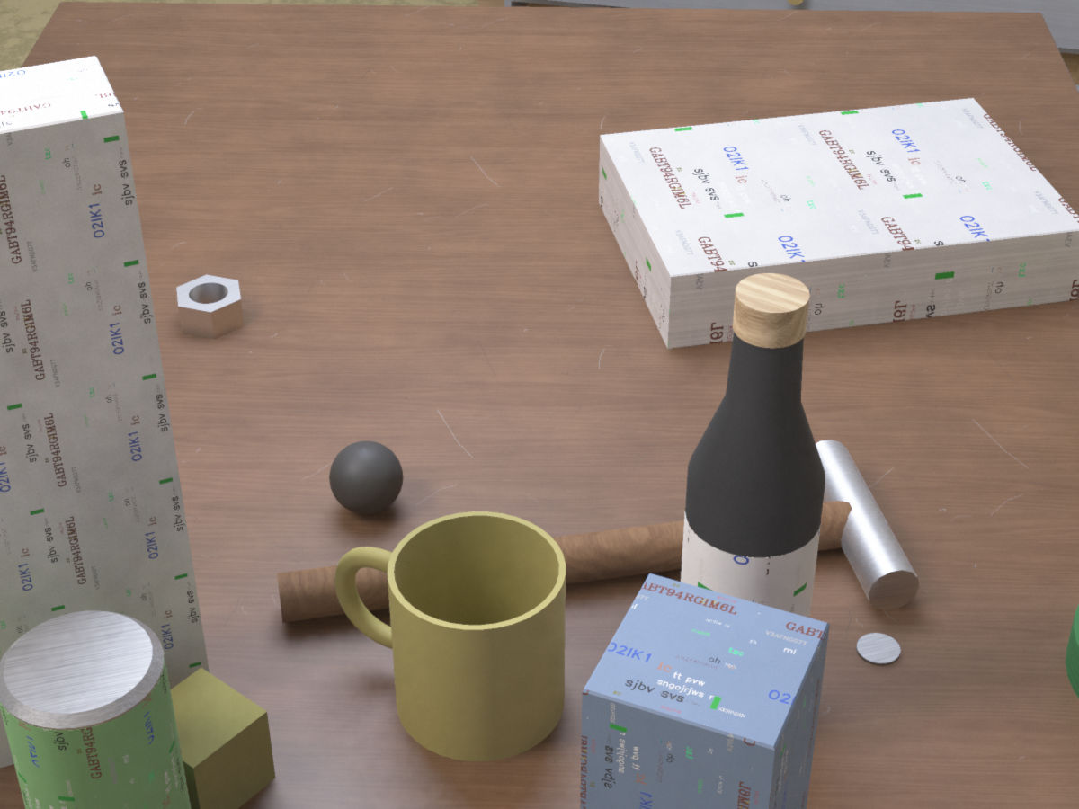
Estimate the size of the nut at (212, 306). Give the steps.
Real size ≈ 3.8 cm
Endpoints: (179, 311), (240, 303)
Size in the image = √((240 − 179)² + (311 − 303)²) = 62 px
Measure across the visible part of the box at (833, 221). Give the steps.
Real size ≈ 28.6 cm
Endpoints: (618, 243), (1063, 199)
Size in the image = √((1063 − 618)² + (243 − 199)²) = 447 px
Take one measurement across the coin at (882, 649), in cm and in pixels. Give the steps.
Real size ≈ 2.2 cm
Endpoints: (856, 649), (900, 649)
Size in the image = 900 − 856 = 44 px
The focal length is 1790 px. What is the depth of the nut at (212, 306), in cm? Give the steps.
Distance = focal length × real size / size in the image = 1790 × 3.8 / 62 = 109.7 cm
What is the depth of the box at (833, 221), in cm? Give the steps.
Distance = focal length × real size / size in the image = 1790 × 28.6 / 447 = 114.5 cm
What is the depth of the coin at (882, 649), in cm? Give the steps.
Distance = focal length × real size / size in the image = 1790 × 2.2 / 44 = 89.5 cm
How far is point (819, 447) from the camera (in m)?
0.981
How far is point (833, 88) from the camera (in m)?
1.393
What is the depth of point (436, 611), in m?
0.871
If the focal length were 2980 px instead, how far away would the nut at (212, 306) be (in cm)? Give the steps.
Distance = focal length × real size / size in the image = 2980 × 3.8 / 62 = 182.6 cm
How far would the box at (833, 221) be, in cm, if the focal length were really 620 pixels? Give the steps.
Distance = focal length × real size / size in the image = 620 × 28.6 / 447 = 39.7 cm
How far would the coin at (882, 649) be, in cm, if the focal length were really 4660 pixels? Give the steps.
Distance = focal length × real size / size in the image = 4660 × 2.2 / 44 = 233.0 cm
